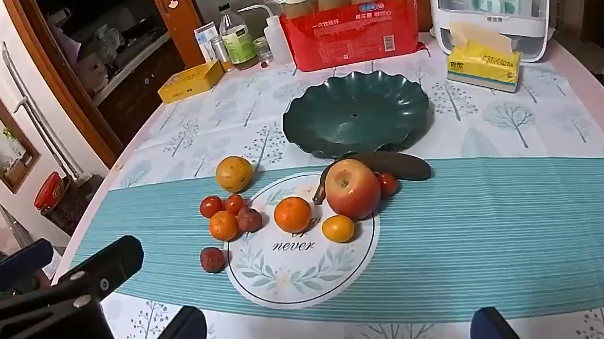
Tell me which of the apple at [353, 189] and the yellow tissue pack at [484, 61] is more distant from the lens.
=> yellow tissue pack
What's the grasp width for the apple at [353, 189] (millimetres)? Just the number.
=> 67
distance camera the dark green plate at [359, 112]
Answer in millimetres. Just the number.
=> 508
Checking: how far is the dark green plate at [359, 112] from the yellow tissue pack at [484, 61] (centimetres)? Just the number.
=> 25
